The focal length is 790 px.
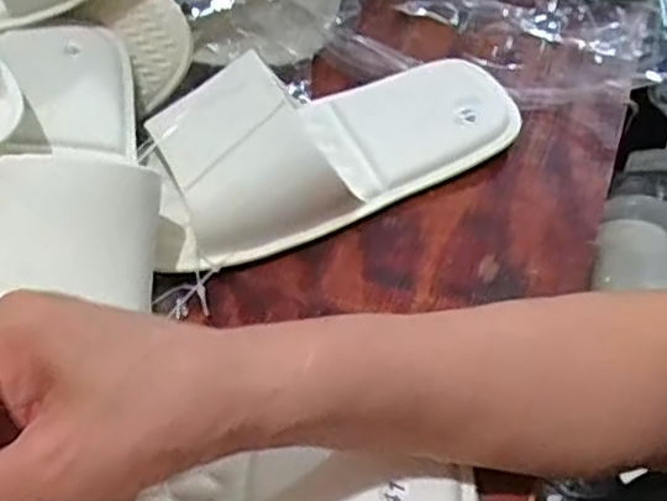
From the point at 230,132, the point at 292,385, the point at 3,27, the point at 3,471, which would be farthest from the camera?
the point at 3,27

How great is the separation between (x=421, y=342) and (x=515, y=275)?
0.418 feet

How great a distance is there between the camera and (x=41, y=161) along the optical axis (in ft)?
1.109

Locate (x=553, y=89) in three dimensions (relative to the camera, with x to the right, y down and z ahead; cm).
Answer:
(12.8, -9.3, 46.5)

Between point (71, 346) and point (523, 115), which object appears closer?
point (71, 346)

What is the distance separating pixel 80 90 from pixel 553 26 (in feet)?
0.926

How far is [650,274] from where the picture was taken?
813 millimetres

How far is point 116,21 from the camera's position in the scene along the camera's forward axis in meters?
0.452

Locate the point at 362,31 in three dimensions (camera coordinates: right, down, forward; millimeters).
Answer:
(18, -136, 496)

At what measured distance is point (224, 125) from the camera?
1.272ft

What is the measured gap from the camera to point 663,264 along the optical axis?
827 mm

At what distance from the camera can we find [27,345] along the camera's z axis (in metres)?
0.229

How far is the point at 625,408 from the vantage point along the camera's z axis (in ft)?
0.929

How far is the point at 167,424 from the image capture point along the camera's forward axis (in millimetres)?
228

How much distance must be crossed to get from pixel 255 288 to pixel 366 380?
0.475 feet

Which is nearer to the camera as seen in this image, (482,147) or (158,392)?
(158,392)

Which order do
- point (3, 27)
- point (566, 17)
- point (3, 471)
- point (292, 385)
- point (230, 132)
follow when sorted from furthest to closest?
point (566, 17), point (3, 27), point (230, 132), point (292, 385), point (3, 471)

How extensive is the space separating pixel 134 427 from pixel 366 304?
0.176 m

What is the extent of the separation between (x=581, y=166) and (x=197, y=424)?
0.934 feet

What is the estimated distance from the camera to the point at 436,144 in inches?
17.18

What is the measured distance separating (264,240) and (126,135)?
9.5 cm

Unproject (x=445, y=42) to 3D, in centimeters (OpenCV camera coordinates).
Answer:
(6.8, -12.7, 48.7)

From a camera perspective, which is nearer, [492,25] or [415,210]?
[415,210]
